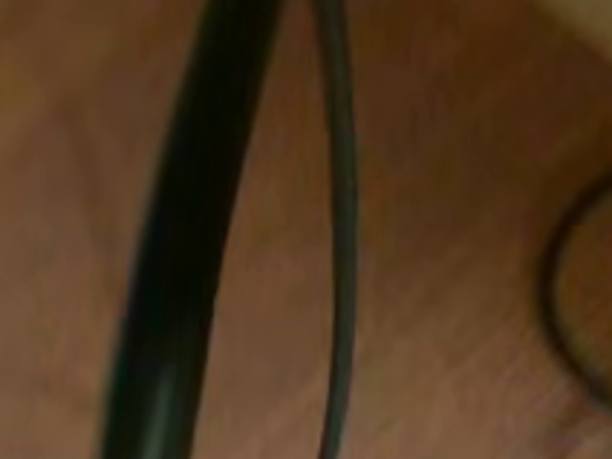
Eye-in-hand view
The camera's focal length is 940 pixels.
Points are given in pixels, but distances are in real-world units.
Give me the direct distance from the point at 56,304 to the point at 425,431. 6.5 inches
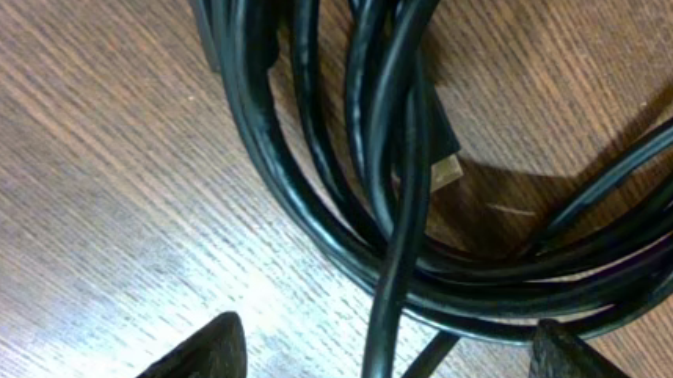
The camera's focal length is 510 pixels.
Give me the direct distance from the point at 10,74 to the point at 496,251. 5.1 inches
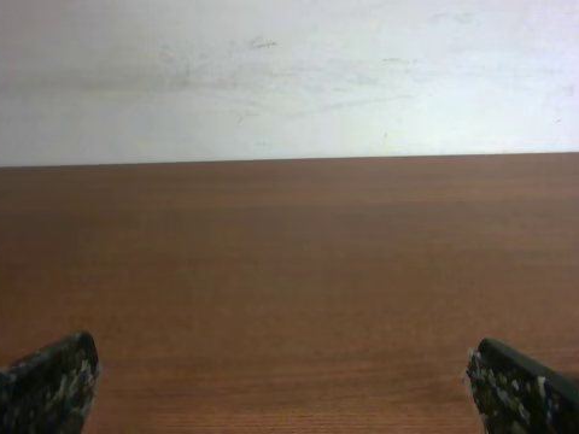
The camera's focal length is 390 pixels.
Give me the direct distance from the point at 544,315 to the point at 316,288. 7.7 inches
